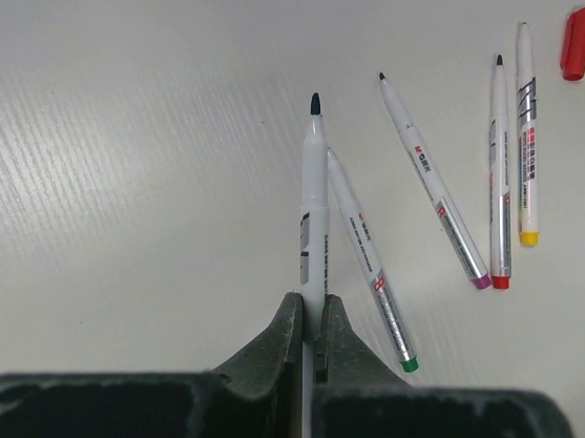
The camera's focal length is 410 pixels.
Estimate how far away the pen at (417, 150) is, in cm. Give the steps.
Actual span: about 13.4 cm
Opposite edges: (379, 73), (485, 288)
Apparent span = sqrt((485 - 379)^2 + (288 - 73)^2) = 240 px
Distance = focal length * actual span / apparent span = 410 * 13.4 / 240 = 22.9 cm
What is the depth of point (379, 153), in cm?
22.4
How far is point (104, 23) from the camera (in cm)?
19.2
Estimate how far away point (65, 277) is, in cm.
19.3
